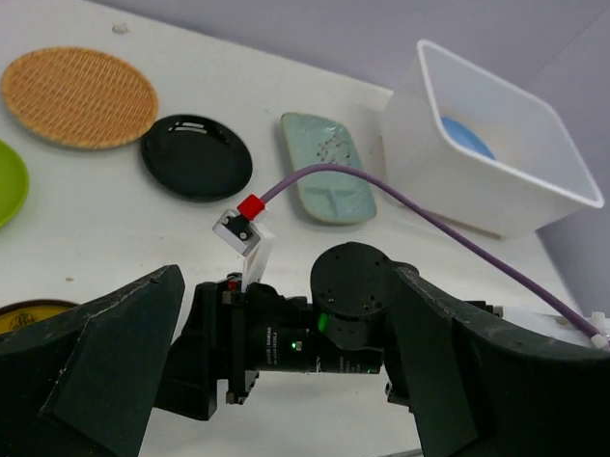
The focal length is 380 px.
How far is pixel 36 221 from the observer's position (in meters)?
0.397

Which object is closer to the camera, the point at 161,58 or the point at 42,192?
the point at 42,192

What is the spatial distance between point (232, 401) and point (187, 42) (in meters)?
0.605

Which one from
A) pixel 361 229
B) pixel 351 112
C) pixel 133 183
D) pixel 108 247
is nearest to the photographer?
pixel 108 247

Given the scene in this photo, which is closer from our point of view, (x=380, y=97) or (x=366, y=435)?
(x=366, y=435)

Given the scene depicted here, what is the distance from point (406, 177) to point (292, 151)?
0.186 m

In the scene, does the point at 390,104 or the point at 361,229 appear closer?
the point at 361,229

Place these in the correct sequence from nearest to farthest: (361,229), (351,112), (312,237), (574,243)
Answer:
(312,237)
(361,229)
(351,112)
(574,243)

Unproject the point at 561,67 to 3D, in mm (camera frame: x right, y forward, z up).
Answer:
(575, 857, 361)

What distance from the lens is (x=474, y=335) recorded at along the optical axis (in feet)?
0.261

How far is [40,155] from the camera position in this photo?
43.6 centimetres

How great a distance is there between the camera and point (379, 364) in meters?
0.285

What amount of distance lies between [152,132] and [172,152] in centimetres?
3.7

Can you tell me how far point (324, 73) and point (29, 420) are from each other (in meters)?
0.805

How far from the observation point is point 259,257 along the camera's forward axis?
313mm

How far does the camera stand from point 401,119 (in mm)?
647

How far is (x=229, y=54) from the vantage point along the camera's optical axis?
68.5cm

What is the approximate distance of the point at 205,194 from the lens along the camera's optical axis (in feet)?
1.615

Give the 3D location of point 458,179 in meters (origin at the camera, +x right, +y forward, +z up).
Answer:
(0.235, 0.582, 0.074)

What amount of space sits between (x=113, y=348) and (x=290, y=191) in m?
0.487

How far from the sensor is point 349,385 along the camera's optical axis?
0.451 meters

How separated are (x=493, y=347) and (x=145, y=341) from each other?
3.80 inches

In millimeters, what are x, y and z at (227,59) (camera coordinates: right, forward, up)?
(-139, 676, 303)
